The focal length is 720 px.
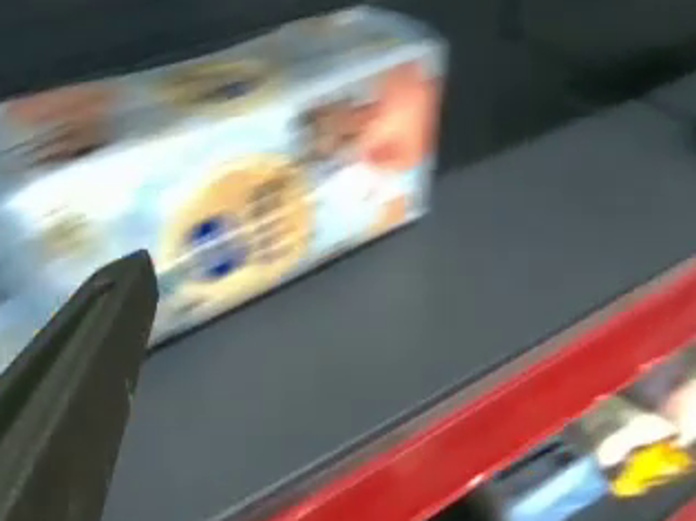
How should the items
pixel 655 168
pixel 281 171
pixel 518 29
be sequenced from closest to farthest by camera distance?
pixel 281 171
pixel 655 168
pixel 518 29

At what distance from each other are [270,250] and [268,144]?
2.16 inches

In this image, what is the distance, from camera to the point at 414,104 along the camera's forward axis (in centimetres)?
37.2

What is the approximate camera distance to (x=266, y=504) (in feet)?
0.935

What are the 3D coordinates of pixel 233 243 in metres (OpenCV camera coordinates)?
(-0.054, -0.006, 0.348)

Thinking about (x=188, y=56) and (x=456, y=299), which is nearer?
(x=456, y=299)

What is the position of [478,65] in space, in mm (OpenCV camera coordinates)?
(104, -152, 579)

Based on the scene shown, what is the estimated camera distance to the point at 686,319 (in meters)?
0.381

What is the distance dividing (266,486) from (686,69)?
0.467 metres

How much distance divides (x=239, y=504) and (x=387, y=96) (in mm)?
204

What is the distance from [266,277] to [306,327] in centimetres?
3.4

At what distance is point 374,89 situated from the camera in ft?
1.175

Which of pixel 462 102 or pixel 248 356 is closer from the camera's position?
pixel 248 356

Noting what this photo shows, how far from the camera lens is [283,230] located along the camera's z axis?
0.362 meters

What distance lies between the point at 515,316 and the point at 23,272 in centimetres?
22.5

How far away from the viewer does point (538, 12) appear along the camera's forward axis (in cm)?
65.2

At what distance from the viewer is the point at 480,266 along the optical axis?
0.387 m

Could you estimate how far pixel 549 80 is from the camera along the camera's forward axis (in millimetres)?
553

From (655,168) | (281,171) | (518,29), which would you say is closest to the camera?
(281,171)

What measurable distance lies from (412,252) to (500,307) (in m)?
0.063

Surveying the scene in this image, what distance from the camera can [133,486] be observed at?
0.295 m

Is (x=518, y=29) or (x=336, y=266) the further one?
(x=518, y=29)

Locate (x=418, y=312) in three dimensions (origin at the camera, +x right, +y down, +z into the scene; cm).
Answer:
(3.6, 2.7, 36.2)
